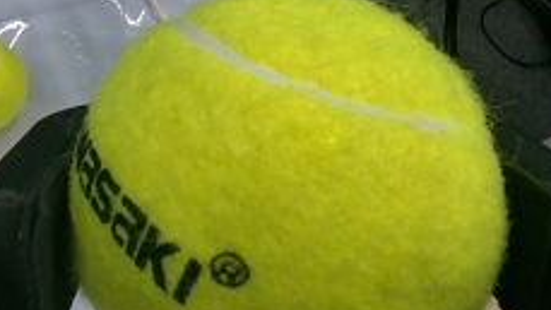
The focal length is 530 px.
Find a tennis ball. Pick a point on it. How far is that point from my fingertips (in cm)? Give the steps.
Where the fingertips would meet: pixel (266, 140), depth ≈ 11.2 cm
Tennis ball: pixel (287, 200), depth ≈ 5.9 cm
Ahead = object depth - fingertip depth = 5.9 - 11.2 = -5.3 cm
Right of the fingertips ≈ -0.2 cm
Down from the fingertips ≈ 0.4 cm
Total distance = sqrt(ahead^2 + right^2 + down^2) = sqrt((-5.3)^2 + (-0.2)^2 + 0.4^2) = 5.3 cm
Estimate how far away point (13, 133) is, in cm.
37.6
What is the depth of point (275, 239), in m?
0.059
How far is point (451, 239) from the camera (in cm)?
6.0
